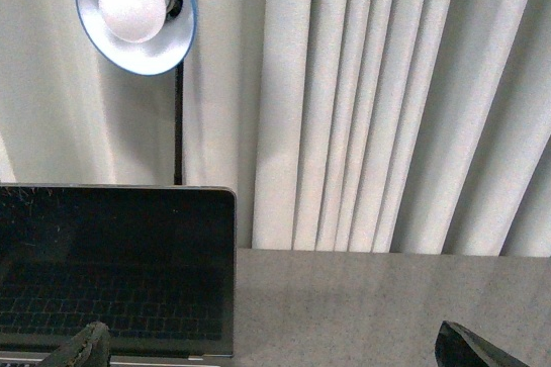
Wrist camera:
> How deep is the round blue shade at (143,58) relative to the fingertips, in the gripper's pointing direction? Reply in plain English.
361 millimeters along the approach axis.
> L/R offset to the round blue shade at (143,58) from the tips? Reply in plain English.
Maybe 98 millimeters to the left.
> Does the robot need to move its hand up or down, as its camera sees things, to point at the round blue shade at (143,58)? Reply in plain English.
Up, in the camera frame.
